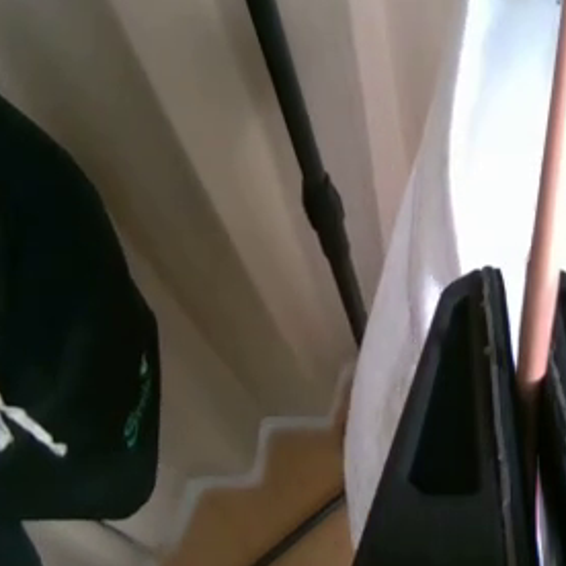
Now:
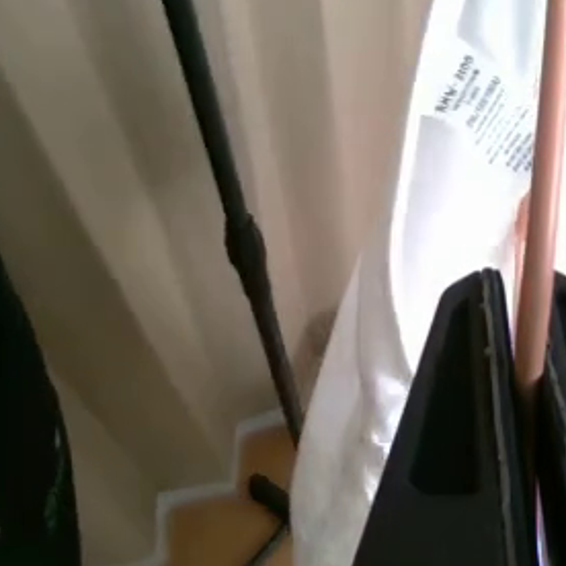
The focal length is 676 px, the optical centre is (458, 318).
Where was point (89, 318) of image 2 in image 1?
[201, 252]
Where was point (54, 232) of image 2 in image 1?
[169, 169]
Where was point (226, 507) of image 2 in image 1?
[323, 441]
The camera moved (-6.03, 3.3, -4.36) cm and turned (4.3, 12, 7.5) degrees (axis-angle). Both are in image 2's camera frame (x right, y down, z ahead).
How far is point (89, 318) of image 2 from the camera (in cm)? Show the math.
In image 1: (201, 252)
Lens distortion: small
Without the rotation = (201, 252) rotated by (-4.3, -12, -7.5) degrees = (19, 346)
Parallax in x = 19 - 89 = -70 px
Pixels from centre = 19 - 458 = -439 px
Depth = (focal length · move right - pixels from centre · move ahead) / parallax = (676 · (-6.03) - (-439) · (-4.36)) / (-70) = (-4076.28 - 1914.04) / (-70) = -5990.32 / (-70) = 85.6 cm
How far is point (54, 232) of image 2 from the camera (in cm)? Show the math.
In image 1: (169, 169)
Lens distortion: small
Without the rotation = (169, 169) rotated by (-4.3, -12, -7.5) degrees = (-29, 259)
Parallax in x = -29 - 54 = -83 px
Pixels from centre = -29 - 458 = -487 px
Depth = (focal length · move right - pixels from centre · move ahead) / parallax = (676 · (-6.03) - (-487) · (-4.36)) / (-83) = (-4076.28 - 2123.32) / (-83) = -6199.6 / (-83) = 74.7 cm
